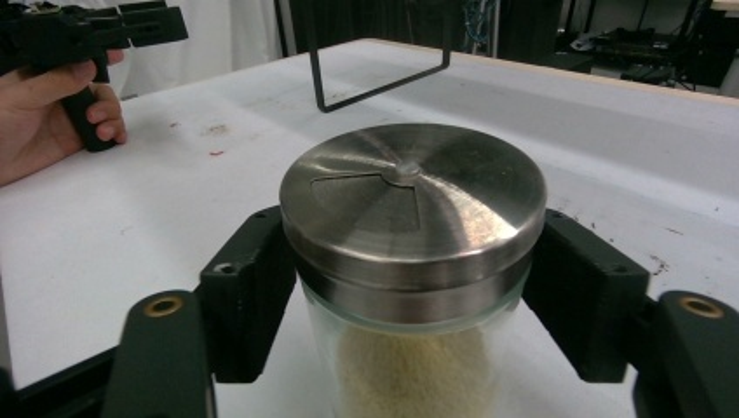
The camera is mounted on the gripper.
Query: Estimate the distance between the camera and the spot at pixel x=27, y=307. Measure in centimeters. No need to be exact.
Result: About 19 cm
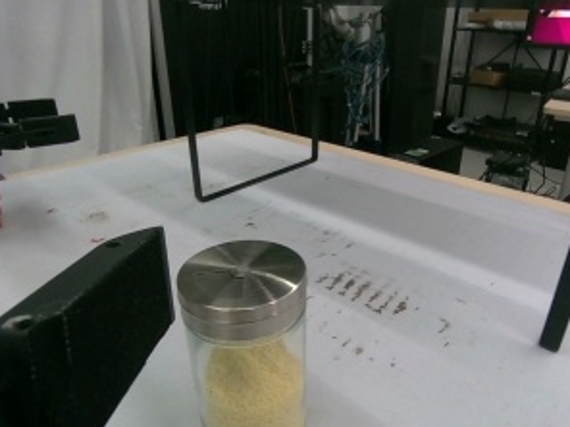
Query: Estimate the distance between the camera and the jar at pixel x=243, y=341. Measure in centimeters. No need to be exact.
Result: About 15 cm
